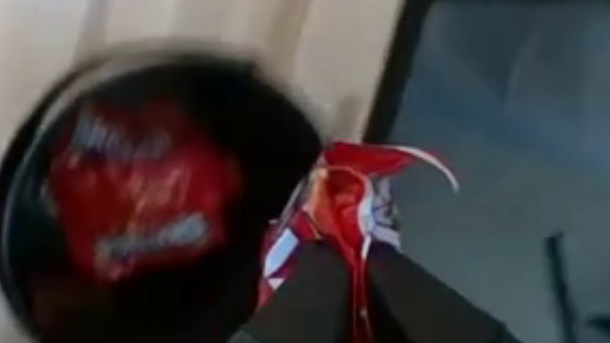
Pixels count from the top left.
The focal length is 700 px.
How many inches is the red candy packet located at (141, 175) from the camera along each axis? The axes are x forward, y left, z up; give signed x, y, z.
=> (13.9, 2.9, -0.5)
